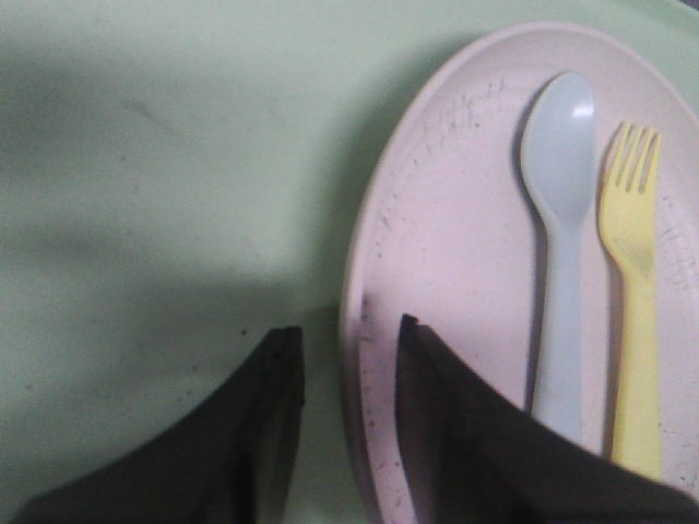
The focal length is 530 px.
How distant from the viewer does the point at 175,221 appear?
12.1 centimetres

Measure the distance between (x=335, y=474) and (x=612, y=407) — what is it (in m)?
0.112

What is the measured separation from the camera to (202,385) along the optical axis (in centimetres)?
12.0

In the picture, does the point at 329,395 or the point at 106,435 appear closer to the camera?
the point at 106,435

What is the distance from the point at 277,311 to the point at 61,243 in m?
0.049

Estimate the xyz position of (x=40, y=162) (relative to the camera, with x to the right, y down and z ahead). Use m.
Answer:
(-0.063, -0.015, 0.109)

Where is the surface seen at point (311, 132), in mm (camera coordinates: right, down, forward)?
(-10, -28, 143)

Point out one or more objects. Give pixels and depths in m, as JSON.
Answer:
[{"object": "fork", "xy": [635, 272], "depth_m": 0.198}, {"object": "plate", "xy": [458, 239], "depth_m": 0.162}]

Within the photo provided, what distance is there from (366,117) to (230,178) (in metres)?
0.046

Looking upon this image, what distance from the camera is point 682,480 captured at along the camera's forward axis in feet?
0.660

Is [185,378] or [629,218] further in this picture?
[629,218]

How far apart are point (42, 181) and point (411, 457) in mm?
92

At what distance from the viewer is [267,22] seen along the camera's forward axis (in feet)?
0.463

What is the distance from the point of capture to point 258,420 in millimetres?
80

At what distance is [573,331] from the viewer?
0.565 feet

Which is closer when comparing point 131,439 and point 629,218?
point 131,439

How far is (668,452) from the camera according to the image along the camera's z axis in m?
0.204

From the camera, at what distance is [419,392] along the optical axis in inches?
4.04
